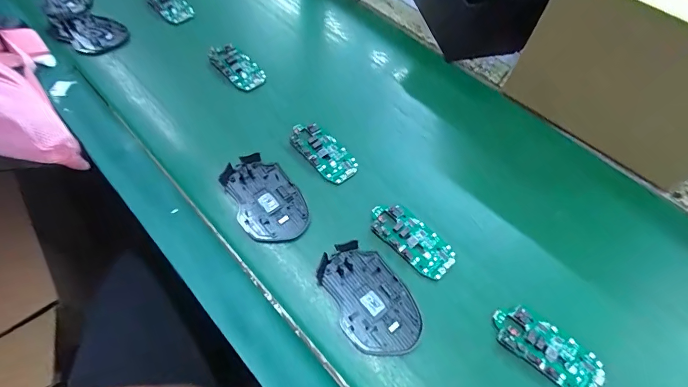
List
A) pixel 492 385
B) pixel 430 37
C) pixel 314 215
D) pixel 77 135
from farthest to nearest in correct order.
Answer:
pixel 430 37
pixel 77 135
pixel 314 215
pixel 492 385

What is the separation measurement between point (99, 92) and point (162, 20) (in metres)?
0.167

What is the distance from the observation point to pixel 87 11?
578 millimetres

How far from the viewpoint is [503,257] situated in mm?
526

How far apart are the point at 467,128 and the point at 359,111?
381mm

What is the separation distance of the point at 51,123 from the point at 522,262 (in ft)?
2.056

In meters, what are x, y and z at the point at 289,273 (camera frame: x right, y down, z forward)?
(-0.056, 0.081, 0.395)

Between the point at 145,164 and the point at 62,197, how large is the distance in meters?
0.430

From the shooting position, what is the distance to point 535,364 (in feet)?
1.164

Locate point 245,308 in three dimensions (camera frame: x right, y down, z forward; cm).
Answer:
(-9.7, 11.3, 38.0)

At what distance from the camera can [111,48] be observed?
55.4 centimetres

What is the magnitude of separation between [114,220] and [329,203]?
57.3 cm

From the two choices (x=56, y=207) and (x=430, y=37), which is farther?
(x=56, y=207)

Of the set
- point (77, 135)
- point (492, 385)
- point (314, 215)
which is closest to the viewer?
point (492, 385)

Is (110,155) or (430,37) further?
(430,37)

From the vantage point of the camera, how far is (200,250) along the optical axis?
1.330ft

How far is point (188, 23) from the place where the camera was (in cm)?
59.8

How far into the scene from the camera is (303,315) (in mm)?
377

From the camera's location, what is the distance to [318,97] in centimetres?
78.1

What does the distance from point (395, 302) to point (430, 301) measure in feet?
0.113

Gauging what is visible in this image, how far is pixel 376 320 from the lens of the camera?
0.372 metres

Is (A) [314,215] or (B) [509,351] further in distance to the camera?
(A) [314,215]

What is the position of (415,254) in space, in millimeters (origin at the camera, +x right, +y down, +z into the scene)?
(74, 63, 406)
